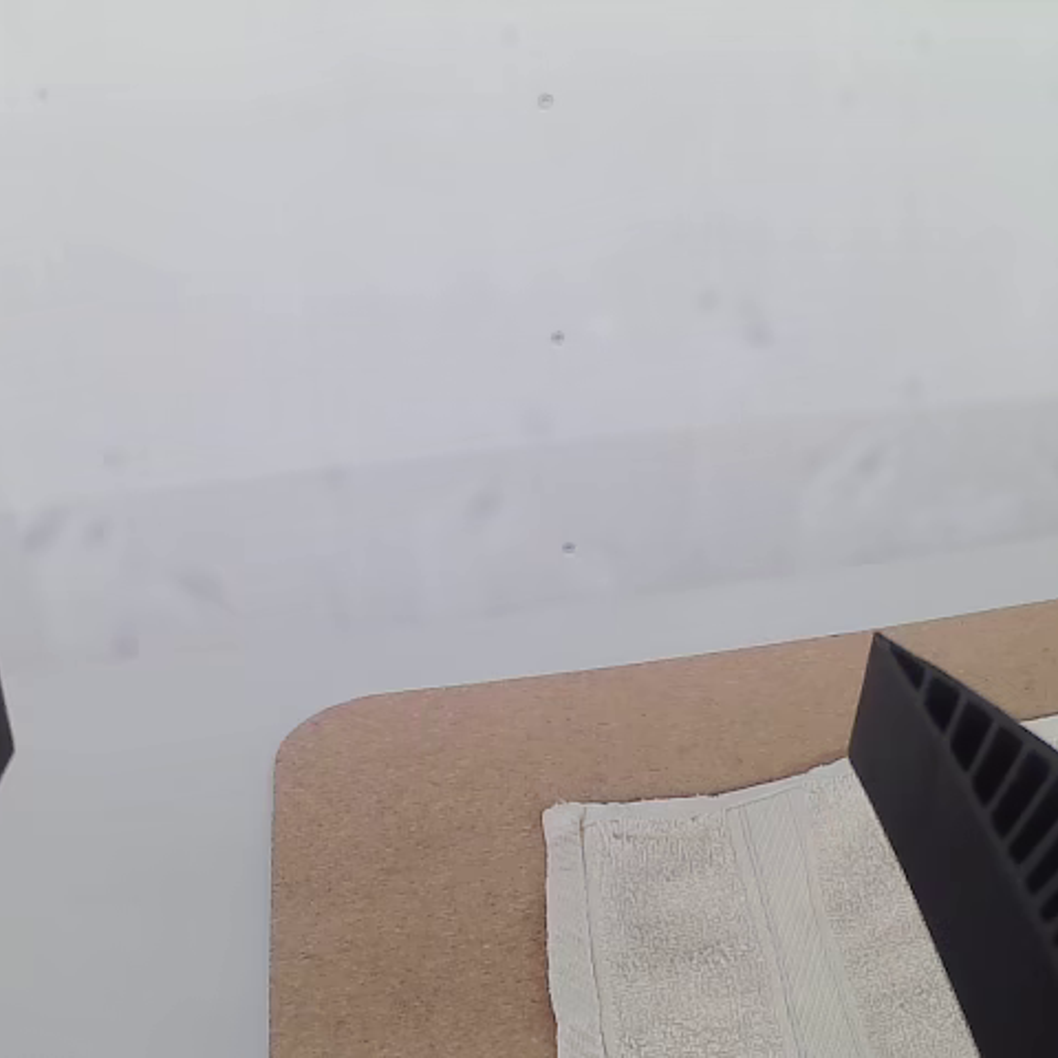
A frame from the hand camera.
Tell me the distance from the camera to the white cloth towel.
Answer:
About 345 mm.
